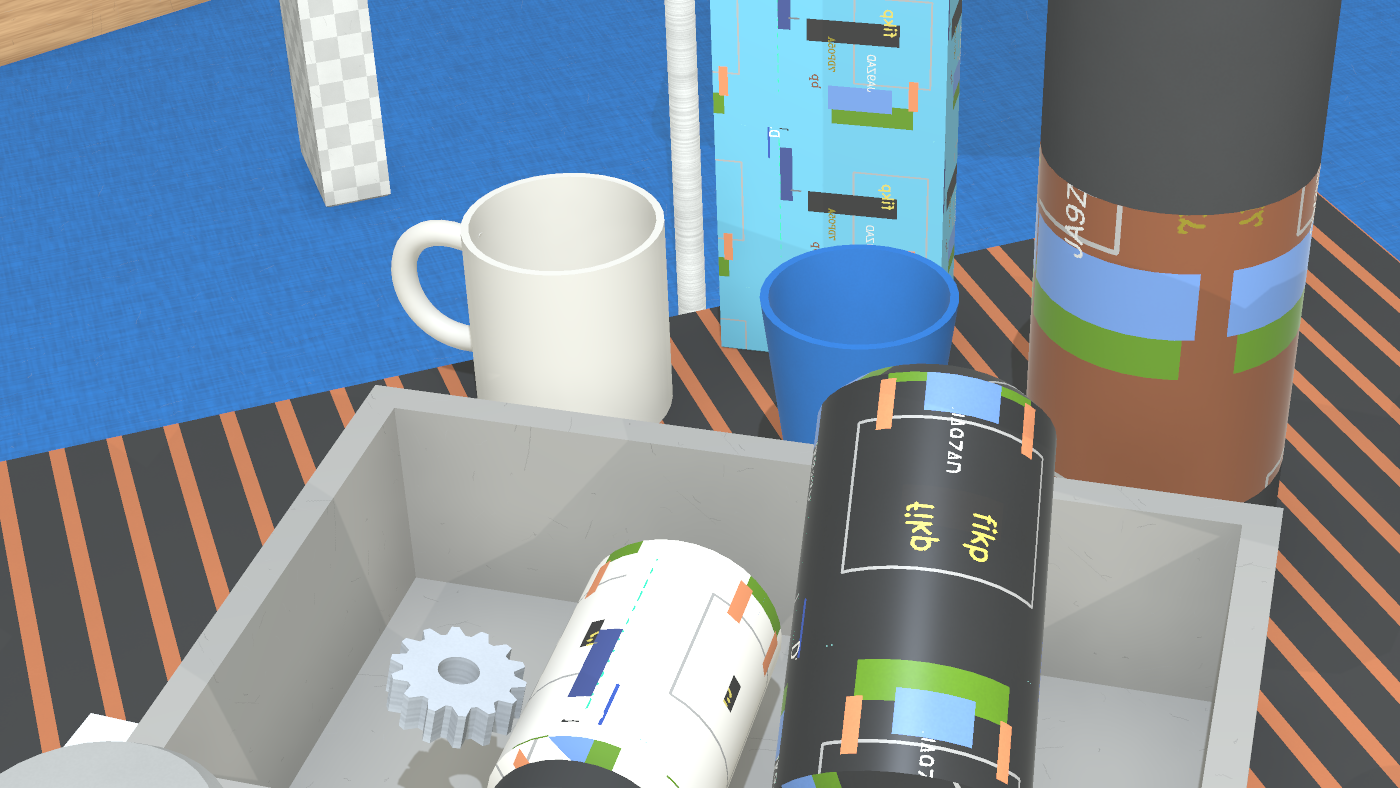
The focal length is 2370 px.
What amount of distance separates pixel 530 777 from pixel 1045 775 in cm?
17.4

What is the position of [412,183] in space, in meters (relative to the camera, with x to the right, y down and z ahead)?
(-0.326, -0.239, 2.686)

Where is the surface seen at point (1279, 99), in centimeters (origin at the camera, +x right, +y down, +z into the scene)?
(17.2, -8.7, 70.3)

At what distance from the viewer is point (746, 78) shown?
88.0 cm

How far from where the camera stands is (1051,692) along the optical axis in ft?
2.52

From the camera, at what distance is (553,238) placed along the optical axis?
0.92 m

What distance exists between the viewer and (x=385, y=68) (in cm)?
293.1

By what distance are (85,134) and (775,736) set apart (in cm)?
223.0

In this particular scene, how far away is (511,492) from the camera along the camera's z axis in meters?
0.79

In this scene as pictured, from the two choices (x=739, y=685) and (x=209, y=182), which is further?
(x=209, y=182)

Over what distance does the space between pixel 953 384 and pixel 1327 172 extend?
2104 millimetres

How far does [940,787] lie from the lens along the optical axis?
1.947 ft

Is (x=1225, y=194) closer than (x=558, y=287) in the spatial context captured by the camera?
Yes

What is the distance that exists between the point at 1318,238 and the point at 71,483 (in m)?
0.52

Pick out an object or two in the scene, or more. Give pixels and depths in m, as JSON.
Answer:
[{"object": "mug", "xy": [556, 316], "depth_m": 0.859}]

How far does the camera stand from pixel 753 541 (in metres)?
0.78

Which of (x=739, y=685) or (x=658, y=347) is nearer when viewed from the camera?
(x=739, y=685)

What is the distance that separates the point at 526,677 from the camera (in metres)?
0.78
